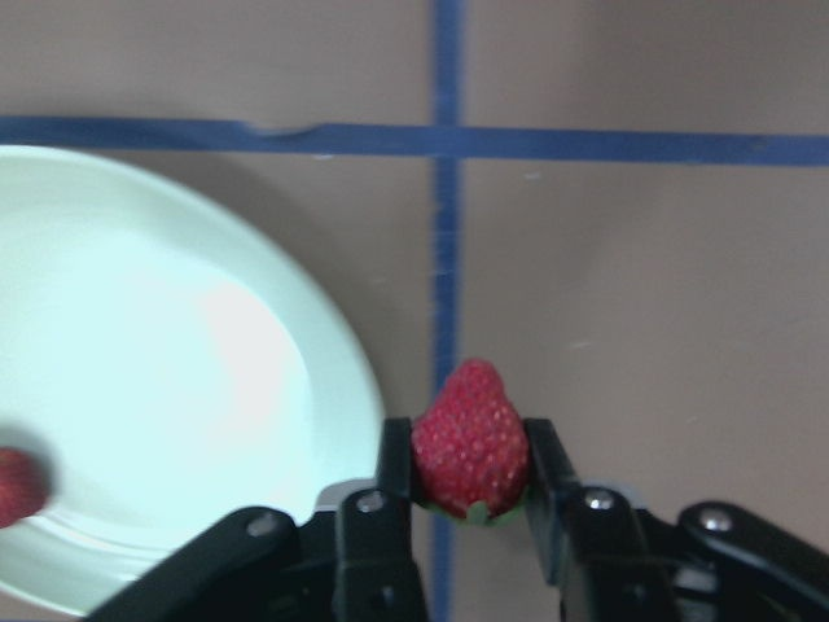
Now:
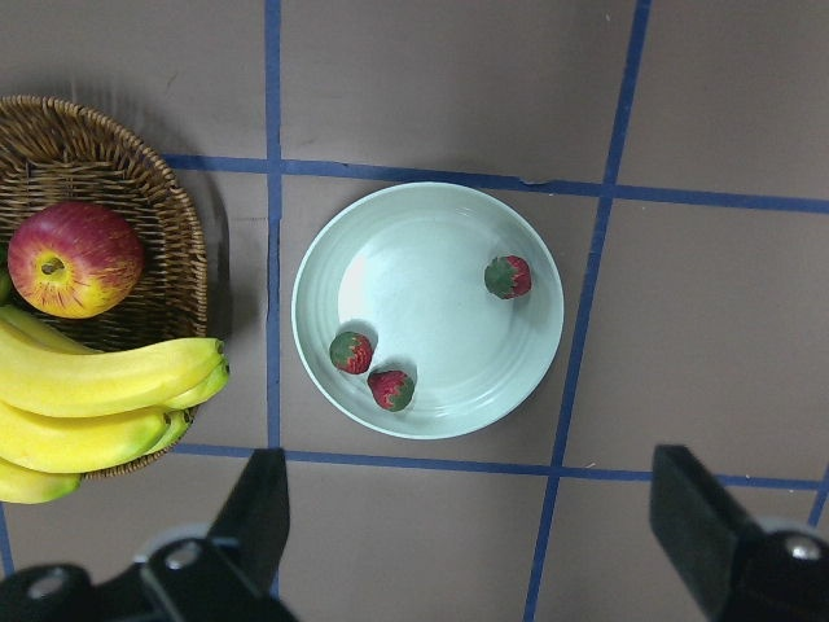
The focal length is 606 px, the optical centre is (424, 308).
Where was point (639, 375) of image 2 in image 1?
hidden
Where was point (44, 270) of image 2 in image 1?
out of view
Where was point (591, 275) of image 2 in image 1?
[437, 319]
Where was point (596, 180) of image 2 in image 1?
[417, 121]
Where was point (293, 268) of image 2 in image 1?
out of view
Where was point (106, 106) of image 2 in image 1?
out of view
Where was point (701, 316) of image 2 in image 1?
[669, 387]
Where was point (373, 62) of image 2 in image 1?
out of view
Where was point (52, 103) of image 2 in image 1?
out of view
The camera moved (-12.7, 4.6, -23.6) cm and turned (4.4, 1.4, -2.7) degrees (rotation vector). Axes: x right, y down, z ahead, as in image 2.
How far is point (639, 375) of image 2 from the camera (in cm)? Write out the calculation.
Same point in image 1: hidden, so can't triangulate
Depth ≈ 48.6 cm
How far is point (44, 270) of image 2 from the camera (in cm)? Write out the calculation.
Same point in image 1: out of view, so can't triangulate
Depth ≈ 37.9 cm
